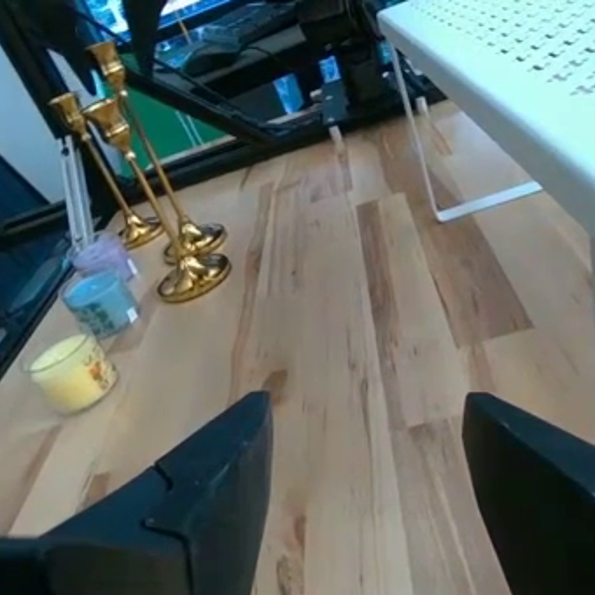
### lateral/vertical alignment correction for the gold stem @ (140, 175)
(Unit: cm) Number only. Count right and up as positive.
[-15.7, 0.2]

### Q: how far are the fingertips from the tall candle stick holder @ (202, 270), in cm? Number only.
39.7

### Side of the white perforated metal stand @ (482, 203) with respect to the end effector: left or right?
right

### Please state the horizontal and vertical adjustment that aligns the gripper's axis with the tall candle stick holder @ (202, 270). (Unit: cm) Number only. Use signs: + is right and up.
[-11.6, -7.9]

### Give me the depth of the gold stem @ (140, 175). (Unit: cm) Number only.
44.8

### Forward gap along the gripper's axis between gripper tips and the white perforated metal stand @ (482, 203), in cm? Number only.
34.8

